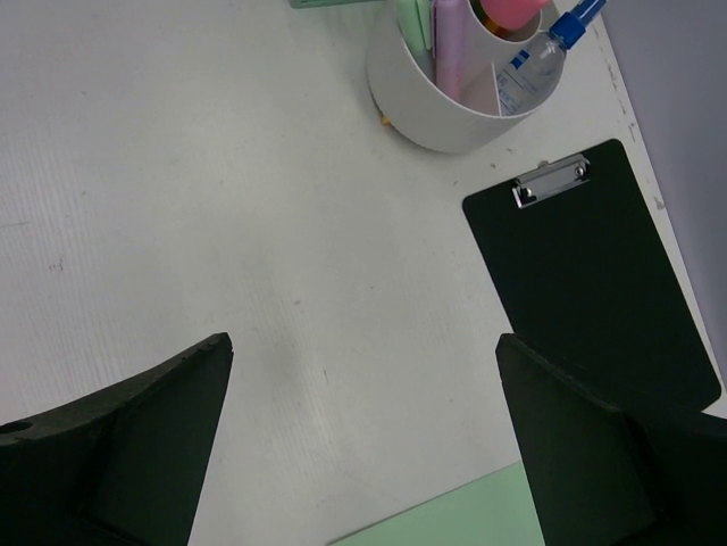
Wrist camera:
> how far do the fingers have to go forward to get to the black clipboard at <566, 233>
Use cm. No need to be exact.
25 cm
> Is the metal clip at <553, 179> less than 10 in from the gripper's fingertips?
No
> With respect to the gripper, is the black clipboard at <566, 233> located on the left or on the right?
Right
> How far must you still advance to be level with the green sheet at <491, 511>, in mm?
23 mm
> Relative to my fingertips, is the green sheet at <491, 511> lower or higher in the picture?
Lower
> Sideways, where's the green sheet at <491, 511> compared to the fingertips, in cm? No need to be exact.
Right: 11 cm
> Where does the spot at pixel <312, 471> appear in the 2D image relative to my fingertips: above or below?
Below
